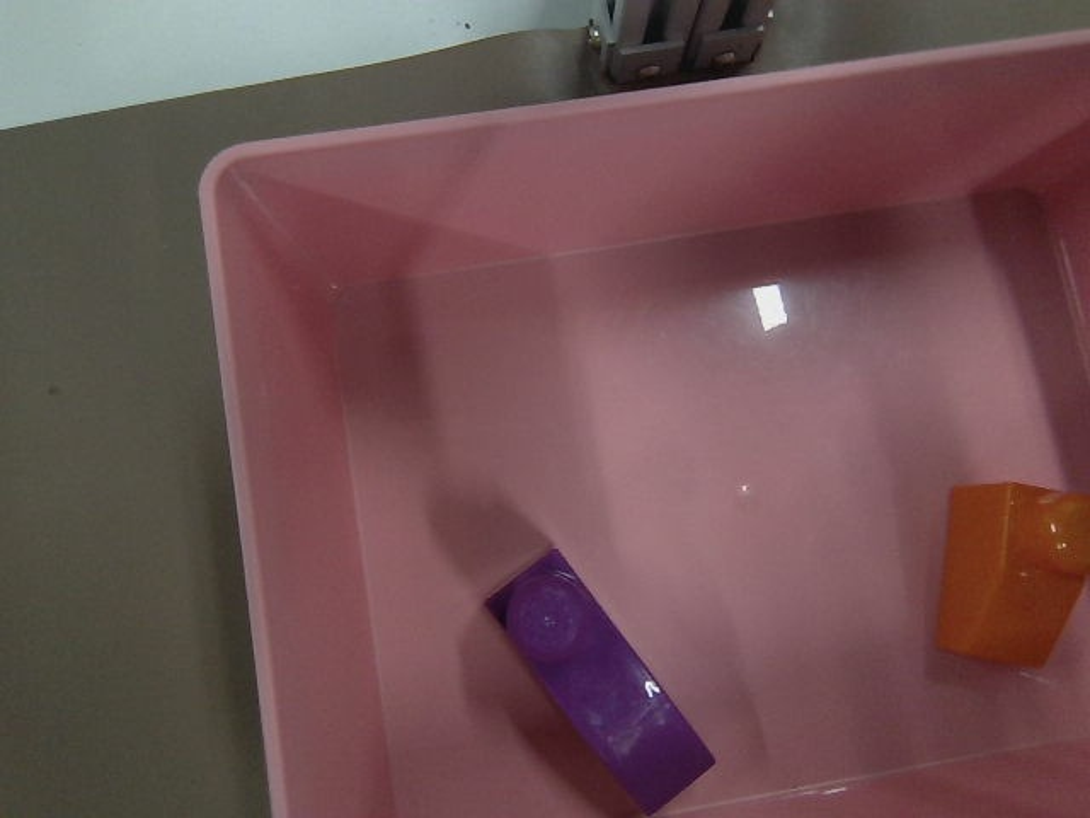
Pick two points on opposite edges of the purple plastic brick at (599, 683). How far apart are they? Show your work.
True size ≈ 3.1 cm
Edges: (564, 710), (638, 655)
Apparent size = √((638 - 564)² + (710 - 655)²) = 92 px
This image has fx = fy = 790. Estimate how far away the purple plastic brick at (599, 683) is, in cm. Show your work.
Distance = focal length · true size / apparent size = 790 · 3.1 / 92 = 26.6 cm
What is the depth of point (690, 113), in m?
0.24
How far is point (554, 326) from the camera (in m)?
0.32
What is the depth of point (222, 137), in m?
0.34
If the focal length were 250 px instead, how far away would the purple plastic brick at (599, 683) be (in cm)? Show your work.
Distance = focal length · true size / apparent size = 250 · 3.1 / 92 = 8.4 cm
